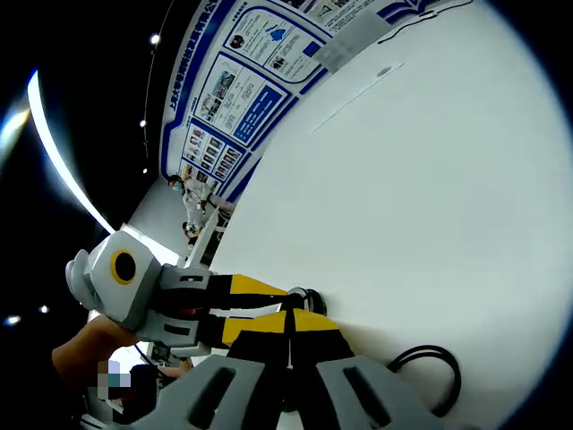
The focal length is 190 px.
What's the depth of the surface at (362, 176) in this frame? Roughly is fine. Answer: ~18 cm
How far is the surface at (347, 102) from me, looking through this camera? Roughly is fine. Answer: ~33 cm
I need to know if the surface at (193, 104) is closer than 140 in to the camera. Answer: yep
